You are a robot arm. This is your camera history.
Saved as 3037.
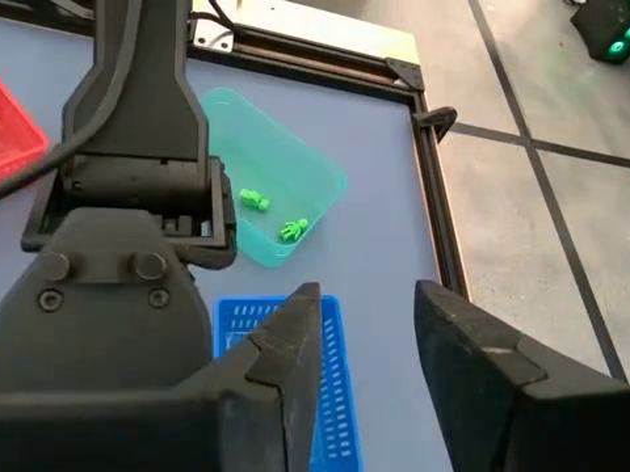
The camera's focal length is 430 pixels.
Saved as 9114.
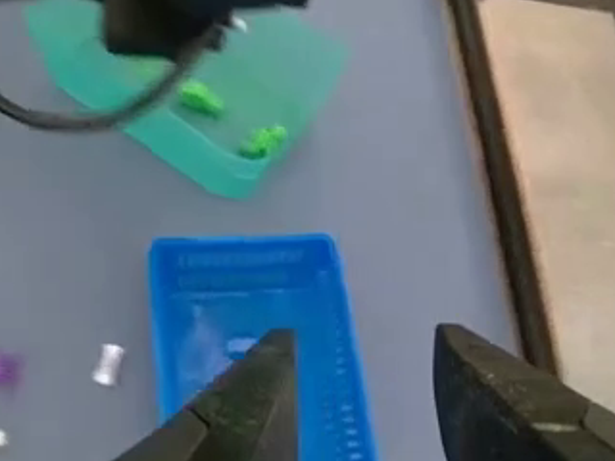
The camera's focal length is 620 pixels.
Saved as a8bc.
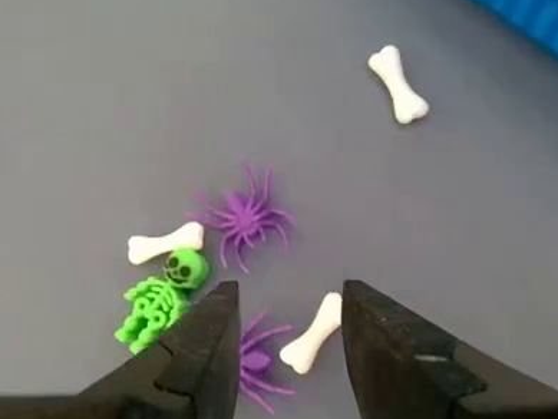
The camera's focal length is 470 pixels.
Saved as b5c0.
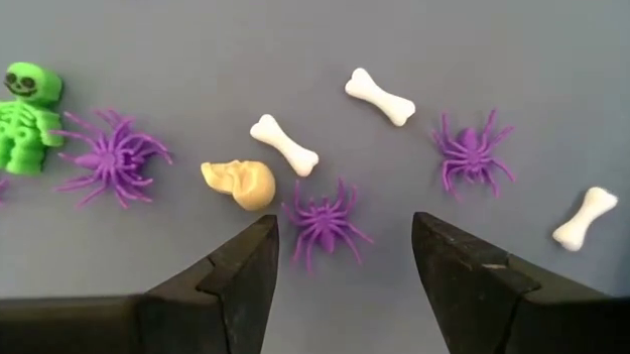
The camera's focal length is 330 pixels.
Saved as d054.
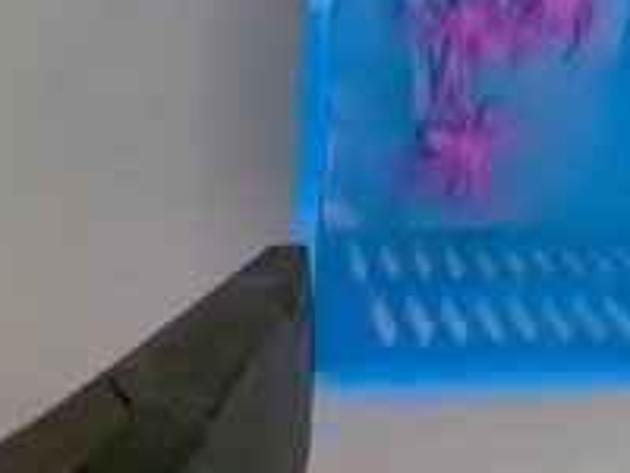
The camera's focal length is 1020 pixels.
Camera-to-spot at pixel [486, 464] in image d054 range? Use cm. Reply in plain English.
It's roughly 25.3cm from the lens.
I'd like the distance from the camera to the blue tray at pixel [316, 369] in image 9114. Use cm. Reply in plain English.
That's 39.8cm.
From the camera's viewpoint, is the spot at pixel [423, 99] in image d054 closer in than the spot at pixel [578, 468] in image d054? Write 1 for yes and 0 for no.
1
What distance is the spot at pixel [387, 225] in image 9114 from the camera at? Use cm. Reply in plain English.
That's 47.1cm.
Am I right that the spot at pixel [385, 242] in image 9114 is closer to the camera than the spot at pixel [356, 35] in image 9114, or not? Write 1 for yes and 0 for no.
1
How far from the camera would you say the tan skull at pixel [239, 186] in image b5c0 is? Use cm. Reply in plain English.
10.3cm.
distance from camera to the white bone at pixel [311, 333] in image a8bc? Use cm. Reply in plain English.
The white bone at pixel [311, 333] in image a8bc sits about 13.3cm away.
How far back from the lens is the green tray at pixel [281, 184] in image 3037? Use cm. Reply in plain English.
52.0cm or so.
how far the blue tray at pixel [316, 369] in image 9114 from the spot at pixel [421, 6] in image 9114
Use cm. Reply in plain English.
About 36.3cm.
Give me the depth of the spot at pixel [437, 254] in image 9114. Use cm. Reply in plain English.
That's 47.2cm.
